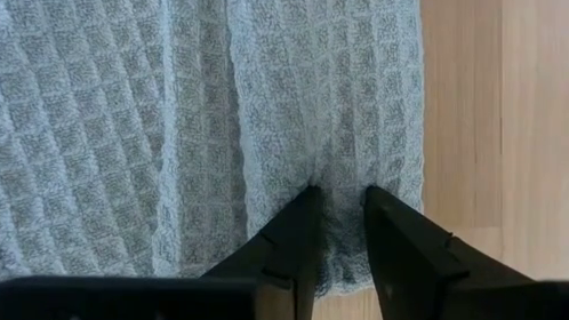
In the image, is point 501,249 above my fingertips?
no
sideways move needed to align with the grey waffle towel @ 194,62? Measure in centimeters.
4.1 cm left
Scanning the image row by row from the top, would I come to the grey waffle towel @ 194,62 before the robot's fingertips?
yes
